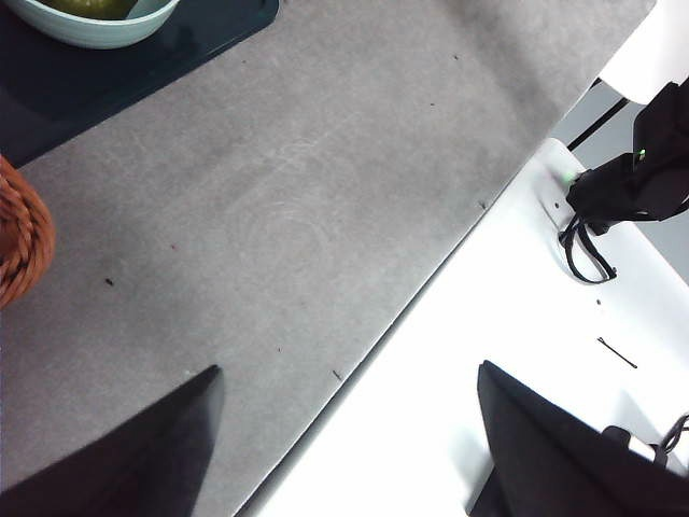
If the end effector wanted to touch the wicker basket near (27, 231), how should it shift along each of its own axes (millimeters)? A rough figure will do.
154 left, 2 up, 116 forward
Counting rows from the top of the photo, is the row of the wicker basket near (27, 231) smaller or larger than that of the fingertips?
smaller
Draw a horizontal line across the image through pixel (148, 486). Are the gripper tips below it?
no
